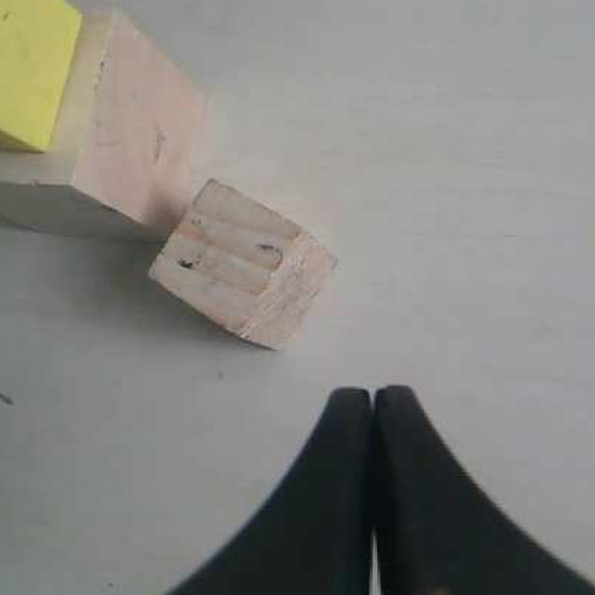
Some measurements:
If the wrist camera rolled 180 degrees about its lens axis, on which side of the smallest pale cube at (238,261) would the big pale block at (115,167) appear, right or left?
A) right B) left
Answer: A
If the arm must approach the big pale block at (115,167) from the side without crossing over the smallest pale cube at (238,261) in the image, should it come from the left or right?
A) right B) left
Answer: B
